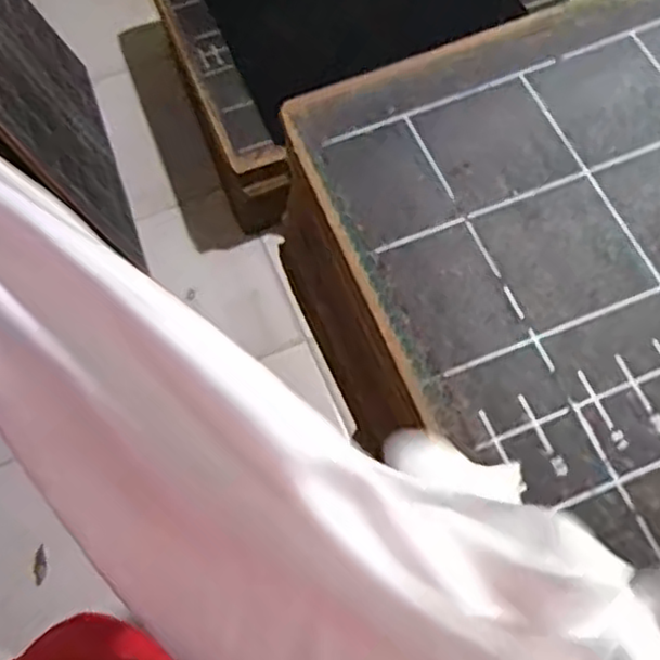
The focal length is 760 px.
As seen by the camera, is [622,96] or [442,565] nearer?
[442,565]

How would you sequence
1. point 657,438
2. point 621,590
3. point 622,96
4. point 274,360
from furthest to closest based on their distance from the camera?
point 274,360, point 622,96, point 657,438, point 621,590

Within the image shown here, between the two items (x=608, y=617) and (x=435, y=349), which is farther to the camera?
(x=435, y=349)

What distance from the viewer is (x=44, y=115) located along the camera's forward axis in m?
1.303

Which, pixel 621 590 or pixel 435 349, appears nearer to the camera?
pixel 621 590

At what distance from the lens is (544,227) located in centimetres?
54.3

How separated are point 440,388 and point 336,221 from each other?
0.461ft

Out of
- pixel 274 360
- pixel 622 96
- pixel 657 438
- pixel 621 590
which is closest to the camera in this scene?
pixel 621 590

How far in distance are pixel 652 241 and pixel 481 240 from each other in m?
0.119

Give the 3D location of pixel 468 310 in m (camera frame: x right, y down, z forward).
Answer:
(0.094, -0.015, 0.519)

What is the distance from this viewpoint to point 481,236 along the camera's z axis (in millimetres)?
540

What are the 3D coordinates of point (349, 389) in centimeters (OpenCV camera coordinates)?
(1.6, 4.8, 63.8)

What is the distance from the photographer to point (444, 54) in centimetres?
60.6

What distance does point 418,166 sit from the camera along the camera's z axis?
0.562 m

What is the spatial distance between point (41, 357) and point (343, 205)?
25.8cm

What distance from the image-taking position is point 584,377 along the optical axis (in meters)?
0.505

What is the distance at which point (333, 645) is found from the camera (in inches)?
14.98

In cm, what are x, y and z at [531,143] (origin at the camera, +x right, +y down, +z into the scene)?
(15.2, -14.2, 57.1)

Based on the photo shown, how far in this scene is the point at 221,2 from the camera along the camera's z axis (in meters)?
1.556

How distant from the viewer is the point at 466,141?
57.4 cm

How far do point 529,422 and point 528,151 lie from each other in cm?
20.8

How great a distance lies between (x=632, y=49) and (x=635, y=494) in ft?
1.142

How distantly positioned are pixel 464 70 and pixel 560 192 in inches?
5.12
